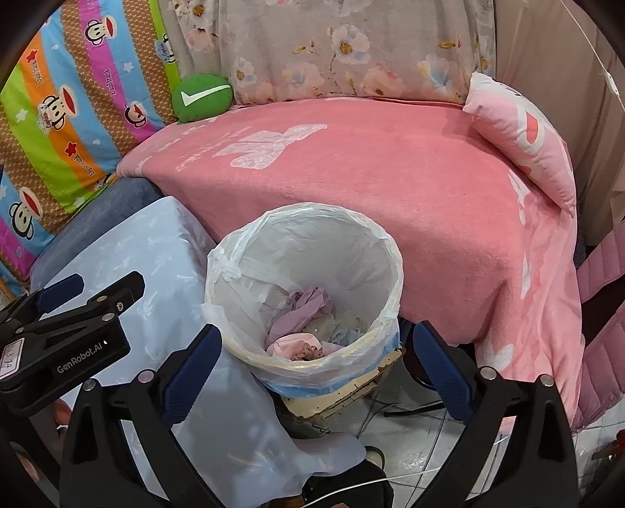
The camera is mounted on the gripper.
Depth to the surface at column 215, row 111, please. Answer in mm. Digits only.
1025
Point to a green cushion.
column 201, row 97
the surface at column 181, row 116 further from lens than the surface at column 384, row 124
yes
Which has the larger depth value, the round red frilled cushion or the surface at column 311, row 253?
not in this picture
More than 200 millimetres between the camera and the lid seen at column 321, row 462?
not found
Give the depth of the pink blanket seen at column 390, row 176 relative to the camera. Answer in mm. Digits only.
364
